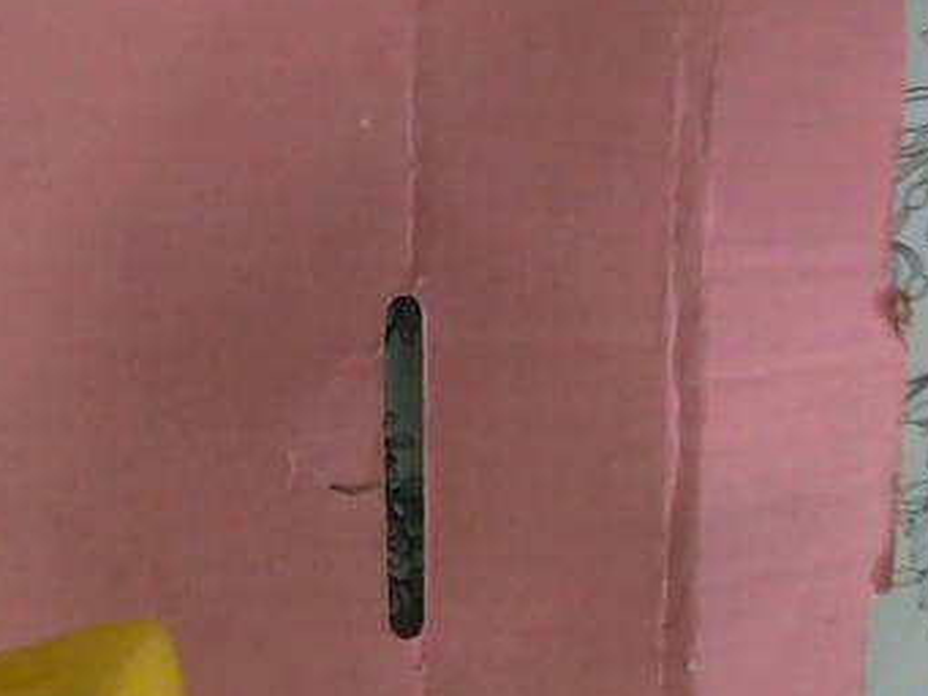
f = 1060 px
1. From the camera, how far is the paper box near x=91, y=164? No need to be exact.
About 12 centimeters.
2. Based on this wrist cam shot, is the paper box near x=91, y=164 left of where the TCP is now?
Yes.
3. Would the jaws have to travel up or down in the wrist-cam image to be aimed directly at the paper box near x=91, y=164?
Up.
